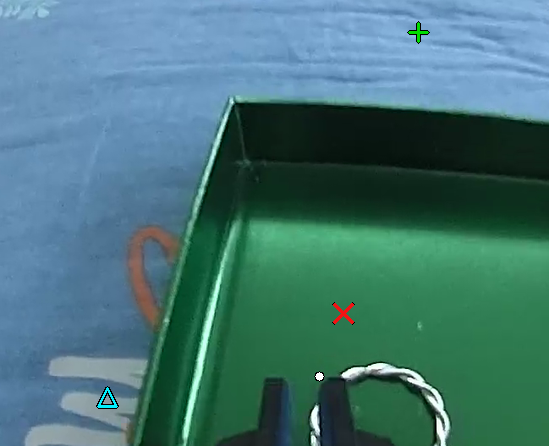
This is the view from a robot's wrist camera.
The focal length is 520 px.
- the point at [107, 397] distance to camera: 6 in
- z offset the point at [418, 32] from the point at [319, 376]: 6 in
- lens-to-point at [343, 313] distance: 7 in
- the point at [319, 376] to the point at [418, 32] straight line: 9 in
